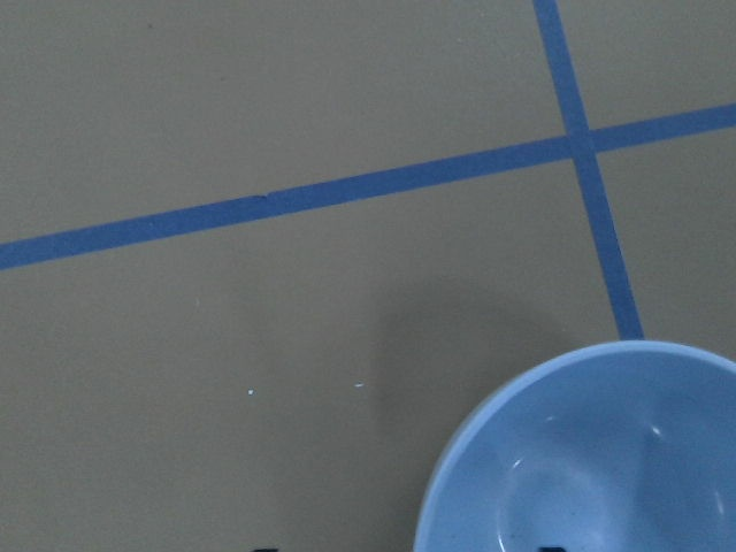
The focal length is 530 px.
The camera depth at pixel (284, 160) is 21.1 cm.
From the viewpoint of this photo, pixel (719, 183) is 22.2 cm away.
The range from the camera to pixel (444, 114) is 21.8 cm.
